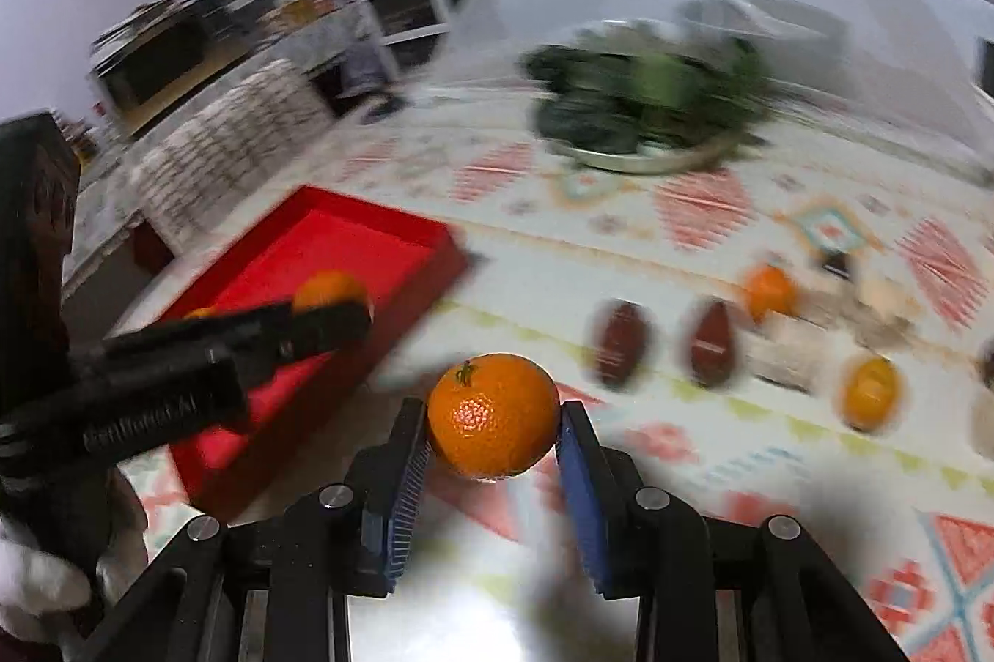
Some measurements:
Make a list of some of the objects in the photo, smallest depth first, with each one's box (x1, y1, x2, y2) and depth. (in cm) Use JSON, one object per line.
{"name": "beige food piece", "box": [748, 313, 826, 391], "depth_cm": 16.2}
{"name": "dark red date", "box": [594, 301, 650, 388], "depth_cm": 20.0}
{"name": "green leafy vegetable", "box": [521, 40, 769, 154], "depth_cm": 30.7}
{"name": "red tray", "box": [161, 187, 467, 521], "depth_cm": 32.3}

